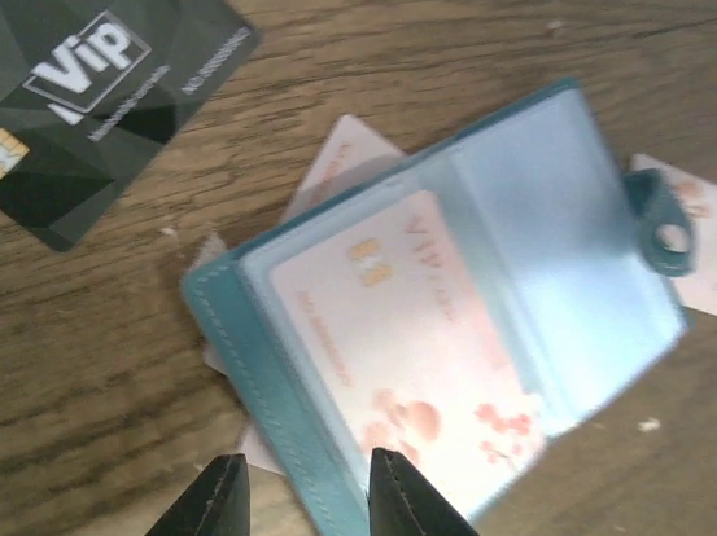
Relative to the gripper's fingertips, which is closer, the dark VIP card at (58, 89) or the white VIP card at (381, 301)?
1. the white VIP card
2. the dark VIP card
1. the white VIP card
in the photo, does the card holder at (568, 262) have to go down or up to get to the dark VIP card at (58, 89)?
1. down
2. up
2. up
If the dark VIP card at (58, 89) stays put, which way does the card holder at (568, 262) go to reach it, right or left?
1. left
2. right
1. left
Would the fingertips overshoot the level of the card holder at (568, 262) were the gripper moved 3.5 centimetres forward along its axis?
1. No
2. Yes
1. No
